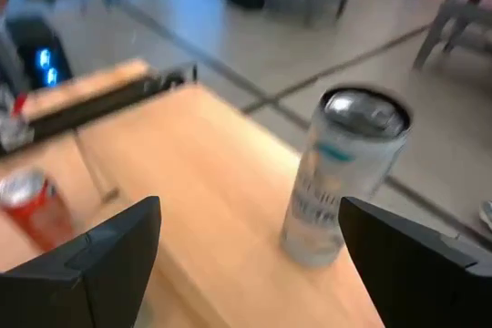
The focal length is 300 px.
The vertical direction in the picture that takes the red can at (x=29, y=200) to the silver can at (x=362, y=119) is up.
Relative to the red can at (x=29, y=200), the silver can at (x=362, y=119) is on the right in the image.
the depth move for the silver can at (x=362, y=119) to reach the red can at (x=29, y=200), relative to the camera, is farther
